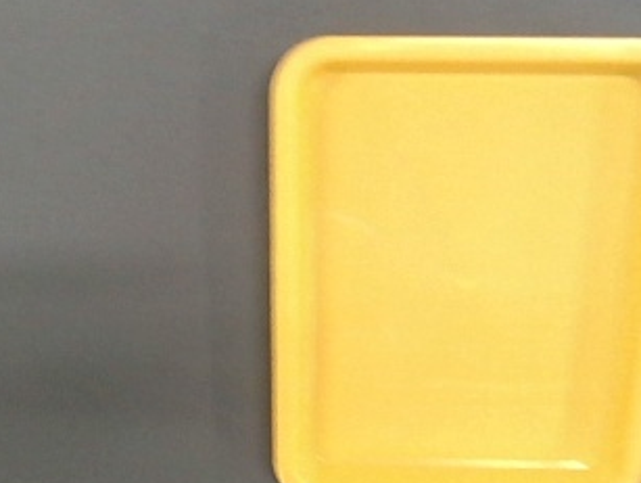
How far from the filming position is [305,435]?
592 mm

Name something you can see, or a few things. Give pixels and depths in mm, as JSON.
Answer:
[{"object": "yellow tray", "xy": [483, 279], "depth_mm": 571}]

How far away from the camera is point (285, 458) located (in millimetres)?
582

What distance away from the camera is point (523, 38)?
510 mm

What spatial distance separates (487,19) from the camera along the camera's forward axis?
0.532m

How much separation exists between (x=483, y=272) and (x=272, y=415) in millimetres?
187

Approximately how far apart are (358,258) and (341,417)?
0.123 metres

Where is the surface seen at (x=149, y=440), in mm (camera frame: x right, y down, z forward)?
(-131, 152, 608)

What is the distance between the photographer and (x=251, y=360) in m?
0.591

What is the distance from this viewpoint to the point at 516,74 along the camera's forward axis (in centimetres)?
53.7

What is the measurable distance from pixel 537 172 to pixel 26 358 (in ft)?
1.287

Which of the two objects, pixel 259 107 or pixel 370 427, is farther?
pixel 370 427

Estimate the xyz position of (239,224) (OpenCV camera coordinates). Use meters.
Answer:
(-0.057, -0.011, 0.566)

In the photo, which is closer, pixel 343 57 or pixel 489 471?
pixel 343 57

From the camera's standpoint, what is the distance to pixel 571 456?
1.984 feet

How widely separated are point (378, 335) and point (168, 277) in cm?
15.7

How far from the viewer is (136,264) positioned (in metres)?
0.574

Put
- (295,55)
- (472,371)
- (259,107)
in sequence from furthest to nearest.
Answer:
(472,371) → (259,107) → (295,55)
